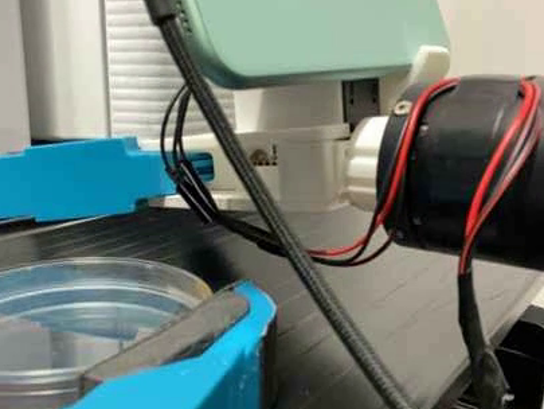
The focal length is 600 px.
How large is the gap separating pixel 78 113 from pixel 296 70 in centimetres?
25.8

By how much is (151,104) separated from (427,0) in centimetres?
17.8

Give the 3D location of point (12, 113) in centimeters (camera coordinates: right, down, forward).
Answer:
(-15.7, -5.5, 36.4)

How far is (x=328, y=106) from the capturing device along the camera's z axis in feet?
0.647

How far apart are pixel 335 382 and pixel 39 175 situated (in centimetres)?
13.7

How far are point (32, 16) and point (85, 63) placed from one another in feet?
0.163

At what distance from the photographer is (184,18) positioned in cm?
13.6

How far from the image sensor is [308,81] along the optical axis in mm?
164

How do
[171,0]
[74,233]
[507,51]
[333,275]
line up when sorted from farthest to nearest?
1. [507,51]
2. [74,233]
3. [333,275]
4. [171,0]

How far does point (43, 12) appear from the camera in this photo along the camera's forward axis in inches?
14.94

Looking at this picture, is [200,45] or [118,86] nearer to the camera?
[200,45]

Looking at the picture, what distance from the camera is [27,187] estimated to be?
0.758ft

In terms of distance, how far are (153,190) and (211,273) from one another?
0.180ft

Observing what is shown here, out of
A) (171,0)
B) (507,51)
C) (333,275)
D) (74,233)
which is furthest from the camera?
(507,51)

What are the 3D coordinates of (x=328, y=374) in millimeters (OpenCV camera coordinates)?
(17, 50, 177)

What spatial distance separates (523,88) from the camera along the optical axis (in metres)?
0.155

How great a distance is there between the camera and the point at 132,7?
0.350 m

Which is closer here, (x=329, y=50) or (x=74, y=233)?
(x=329, y=50)

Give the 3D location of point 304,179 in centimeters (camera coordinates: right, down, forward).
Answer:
(1.0, -0.8, 19.2)

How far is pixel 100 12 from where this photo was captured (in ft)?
1.189

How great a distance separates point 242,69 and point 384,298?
0.124 metres

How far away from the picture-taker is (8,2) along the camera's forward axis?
0.357 meters
